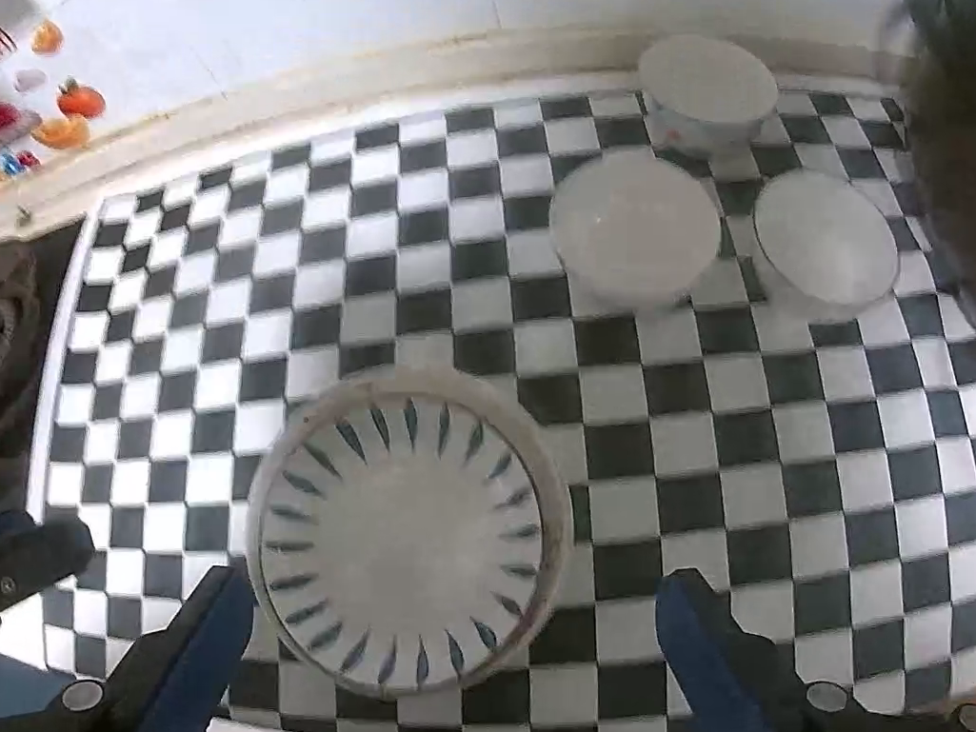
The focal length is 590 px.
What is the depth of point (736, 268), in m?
0.381
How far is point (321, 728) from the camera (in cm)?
35.1
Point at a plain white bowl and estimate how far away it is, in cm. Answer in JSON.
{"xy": [712, 93], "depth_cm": 36.8}
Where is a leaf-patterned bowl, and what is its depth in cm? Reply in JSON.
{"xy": [410, 510], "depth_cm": 36.4}
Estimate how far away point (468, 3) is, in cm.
42.6
